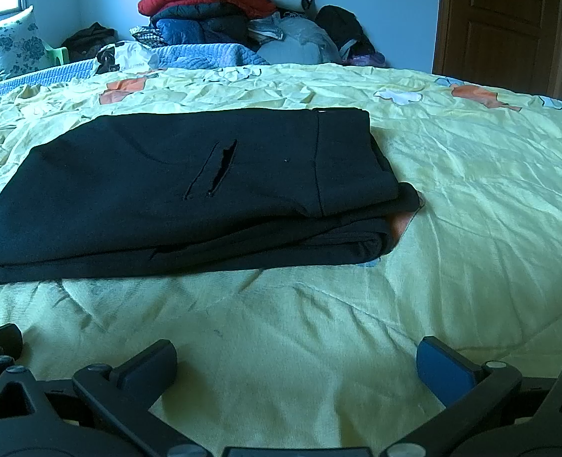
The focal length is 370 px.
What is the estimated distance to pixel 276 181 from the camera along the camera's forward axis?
8.20 inches

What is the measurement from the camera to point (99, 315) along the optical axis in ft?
0.528

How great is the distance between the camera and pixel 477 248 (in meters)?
0.191

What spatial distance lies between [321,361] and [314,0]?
242.1 cm

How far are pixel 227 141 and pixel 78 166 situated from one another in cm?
11.6

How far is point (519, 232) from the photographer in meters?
0.202

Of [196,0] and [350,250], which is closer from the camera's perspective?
[350,250]

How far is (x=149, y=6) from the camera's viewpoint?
1.683 meters

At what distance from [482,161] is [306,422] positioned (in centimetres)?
27.1

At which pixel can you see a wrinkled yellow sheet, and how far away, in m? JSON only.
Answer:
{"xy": [502, 202], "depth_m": 0.228}

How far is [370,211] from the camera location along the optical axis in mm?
193

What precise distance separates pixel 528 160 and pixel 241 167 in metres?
0.272

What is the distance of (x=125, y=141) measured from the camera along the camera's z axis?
0.946ft

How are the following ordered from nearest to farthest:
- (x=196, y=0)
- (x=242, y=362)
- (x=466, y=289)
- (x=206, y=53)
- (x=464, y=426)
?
(x=464, y=426) → (x=242, y=362) → (x=466, y=289) → (x=206, y=53) → (x=196, y=0)

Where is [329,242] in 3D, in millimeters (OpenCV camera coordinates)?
(25, 7, 189)

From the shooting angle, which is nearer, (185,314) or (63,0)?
(185,314)

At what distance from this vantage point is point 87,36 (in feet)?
7.213

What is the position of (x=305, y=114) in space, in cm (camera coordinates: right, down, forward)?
(1.9, -9.1, 28.9)
